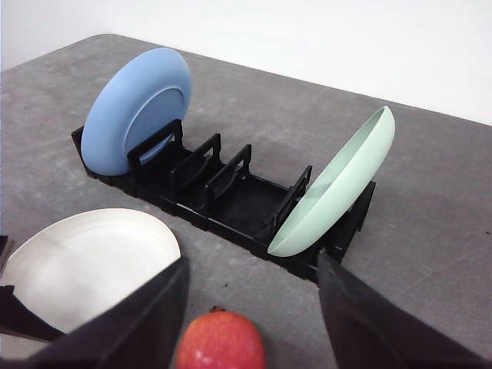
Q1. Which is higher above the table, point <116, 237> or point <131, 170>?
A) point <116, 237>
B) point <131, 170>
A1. B

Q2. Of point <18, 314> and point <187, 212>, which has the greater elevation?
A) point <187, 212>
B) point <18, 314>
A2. B

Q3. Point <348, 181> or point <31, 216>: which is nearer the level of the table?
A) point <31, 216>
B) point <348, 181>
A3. A

